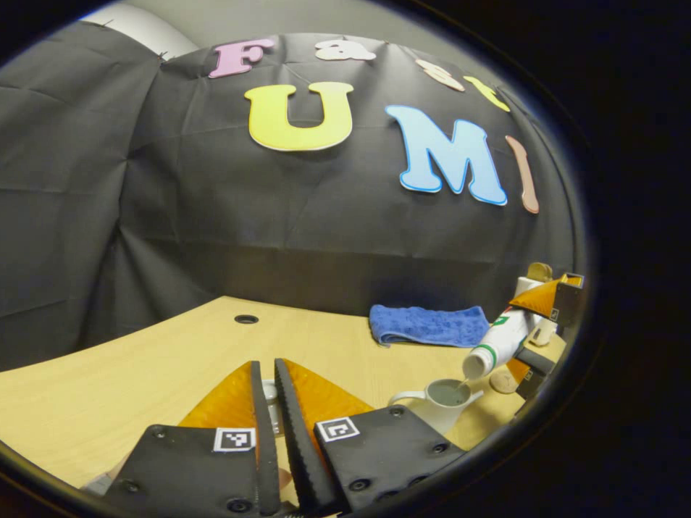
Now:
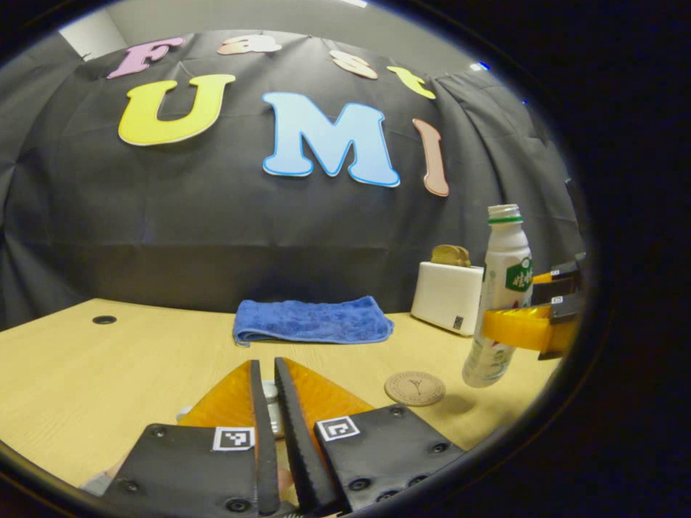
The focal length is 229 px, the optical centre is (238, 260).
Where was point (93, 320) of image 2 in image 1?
[235, 319]
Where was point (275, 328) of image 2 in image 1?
[411, 331]
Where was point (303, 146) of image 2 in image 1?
[431, 163]
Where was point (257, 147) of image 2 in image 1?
[390, 160]
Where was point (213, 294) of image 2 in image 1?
[345, 298]
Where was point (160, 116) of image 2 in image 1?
[291, 121]
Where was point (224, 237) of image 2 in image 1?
[367, 245]
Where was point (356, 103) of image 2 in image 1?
[463, 120]
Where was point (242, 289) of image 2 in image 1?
[372, 294]
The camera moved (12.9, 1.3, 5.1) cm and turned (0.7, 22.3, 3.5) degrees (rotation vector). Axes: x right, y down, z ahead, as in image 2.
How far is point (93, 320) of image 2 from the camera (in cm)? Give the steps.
Same point in image 1: (235, 319)
Lens distortion: too large to triangulate
Depth ≈ 42.5 cm
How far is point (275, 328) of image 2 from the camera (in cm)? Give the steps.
Same point in image 1: (411, 331)
Lens distortion: too large to triangulate
Depth ≈ 38.6 cm
